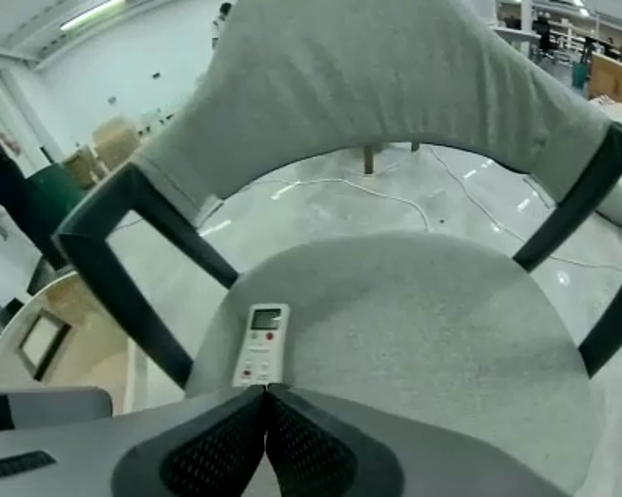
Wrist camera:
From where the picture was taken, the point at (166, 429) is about 54 mm away.
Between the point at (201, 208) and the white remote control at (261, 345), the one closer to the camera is the white remote control at (261, 345).
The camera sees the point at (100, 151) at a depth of 2334 mm.
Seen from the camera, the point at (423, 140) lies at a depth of 323 mm.
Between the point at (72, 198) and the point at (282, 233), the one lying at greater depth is the point at (72, 198).
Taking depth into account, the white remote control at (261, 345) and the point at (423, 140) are 341 mm apart.
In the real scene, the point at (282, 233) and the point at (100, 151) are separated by 3155 mm, point to point.
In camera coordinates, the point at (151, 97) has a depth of 4031 mm.
